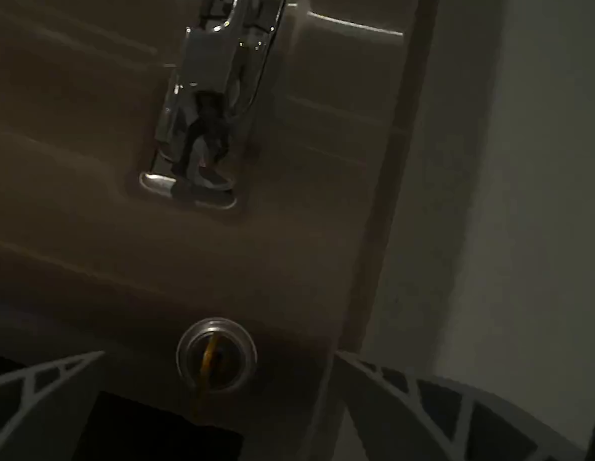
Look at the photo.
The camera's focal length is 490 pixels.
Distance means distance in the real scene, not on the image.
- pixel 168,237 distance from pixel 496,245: 14cm
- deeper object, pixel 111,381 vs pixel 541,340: pixel 541,340
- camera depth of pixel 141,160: 15cm
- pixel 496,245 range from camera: 21cm
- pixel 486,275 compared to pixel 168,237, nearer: pixel 168,237
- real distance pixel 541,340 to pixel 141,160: 18cm
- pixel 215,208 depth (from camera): 15cm
